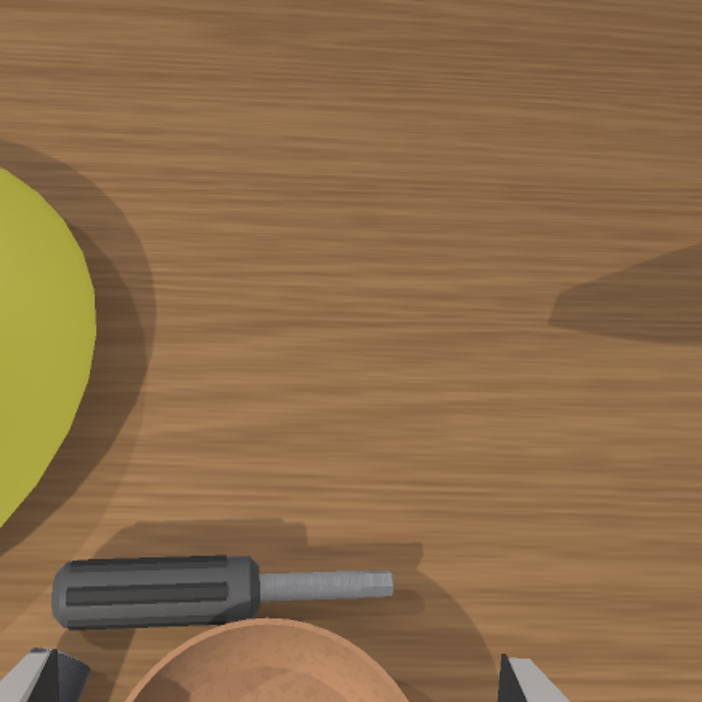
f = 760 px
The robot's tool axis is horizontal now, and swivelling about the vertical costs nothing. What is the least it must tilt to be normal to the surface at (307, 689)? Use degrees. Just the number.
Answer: 90
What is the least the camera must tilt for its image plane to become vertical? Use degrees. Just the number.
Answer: 54
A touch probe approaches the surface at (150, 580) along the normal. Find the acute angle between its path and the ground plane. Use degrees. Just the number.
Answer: 81
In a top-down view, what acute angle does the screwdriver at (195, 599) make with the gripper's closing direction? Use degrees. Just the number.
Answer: 3
